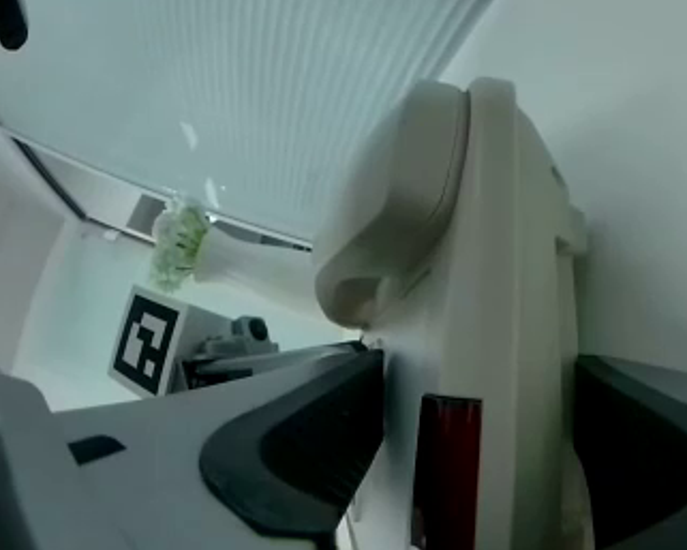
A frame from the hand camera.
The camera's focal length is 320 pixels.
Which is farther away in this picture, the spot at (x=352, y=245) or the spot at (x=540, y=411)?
The spot at (x=352, y=245).
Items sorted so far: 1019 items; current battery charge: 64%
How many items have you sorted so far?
I have sorted 1019 items so far.
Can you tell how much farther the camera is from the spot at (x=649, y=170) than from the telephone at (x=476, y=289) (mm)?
23 millimeters.
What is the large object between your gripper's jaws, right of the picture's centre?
It is a beige telephone with a handset.
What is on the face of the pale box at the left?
A black-and-white square marker
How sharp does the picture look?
Soft and slightly blurry
